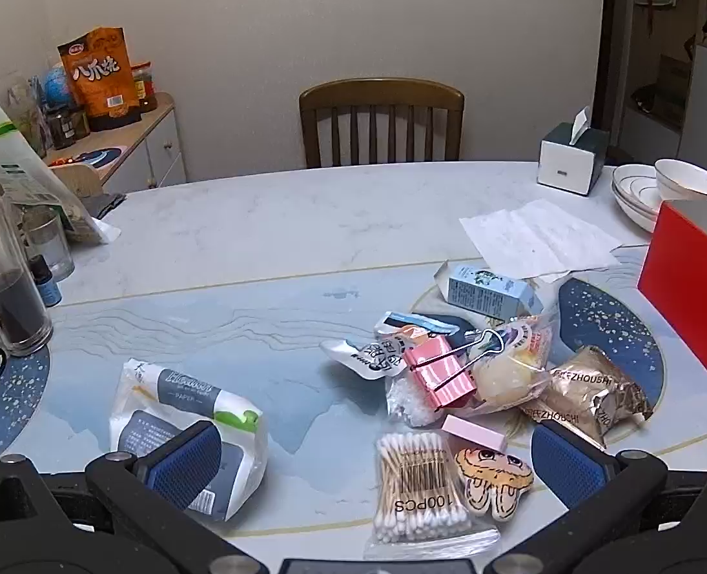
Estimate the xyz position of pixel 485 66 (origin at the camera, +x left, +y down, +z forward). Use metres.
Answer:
(-0.380, -0.656, 1.291)

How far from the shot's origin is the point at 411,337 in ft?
1.334

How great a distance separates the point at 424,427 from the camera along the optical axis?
34.5 centimetres

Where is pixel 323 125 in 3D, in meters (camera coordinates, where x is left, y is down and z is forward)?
(0.088, -0.465, 1.340)

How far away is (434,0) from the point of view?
1169 mm

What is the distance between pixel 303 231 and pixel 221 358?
0.233 metres

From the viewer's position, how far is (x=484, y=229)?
586 mm

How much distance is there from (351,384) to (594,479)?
0.987 feet

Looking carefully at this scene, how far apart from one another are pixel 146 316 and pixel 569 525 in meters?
0.480

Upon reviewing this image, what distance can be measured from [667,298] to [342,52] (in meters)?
1.106

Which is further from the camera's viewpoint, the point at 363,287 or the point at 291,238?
the point at 291,238

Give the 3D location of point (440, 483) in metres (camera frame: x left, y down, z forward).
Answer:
(-0.053, 0.120, 0.276)

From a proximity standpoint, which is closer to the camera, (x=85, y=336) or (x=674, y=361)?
(x=674, y=361)

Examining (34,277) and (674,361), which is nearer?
(674,361)

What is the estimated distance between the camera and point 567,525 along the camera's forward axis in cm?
6.6

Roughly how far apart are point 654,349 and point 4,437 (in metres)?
0.611

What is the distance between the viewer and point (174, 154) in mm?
1237

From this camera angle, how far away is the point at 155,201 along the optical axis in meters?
0.716

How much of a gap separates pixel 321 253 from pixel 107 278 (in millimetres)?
267

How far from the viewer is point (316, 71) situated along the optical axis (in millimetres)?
1260

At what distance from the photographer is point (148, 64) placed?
44.43 inches

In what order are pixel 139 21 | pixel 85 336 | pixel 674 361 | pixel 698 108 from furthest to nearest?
pixel 698 108, pixel 139 21, pixel 85 336, pixel 674 361

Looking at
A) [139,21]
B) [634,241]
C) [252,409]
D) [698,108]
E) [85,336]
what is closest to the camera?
[252,409]
